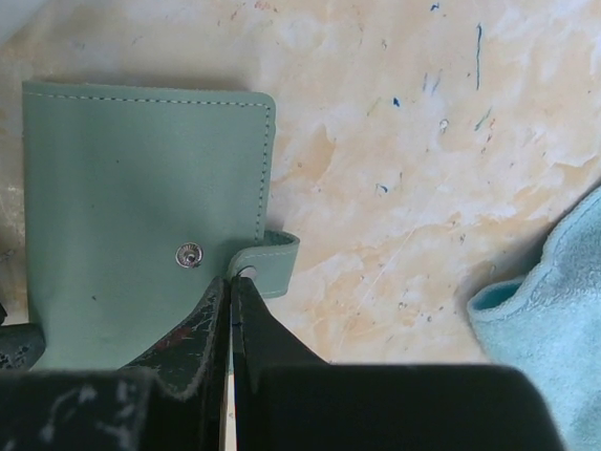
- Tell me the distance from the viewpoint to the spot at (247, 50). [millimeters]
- 147 mm
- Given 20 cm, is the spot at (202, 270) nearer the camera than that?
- yes
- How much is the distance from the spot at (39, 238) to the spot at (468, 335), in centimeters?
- 21.0 cm
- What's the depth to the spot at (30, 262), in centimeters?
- 13.4 cm
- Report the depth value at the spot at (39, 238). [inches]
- 5.1 in
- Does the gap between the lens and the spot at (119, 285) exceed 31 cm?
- no
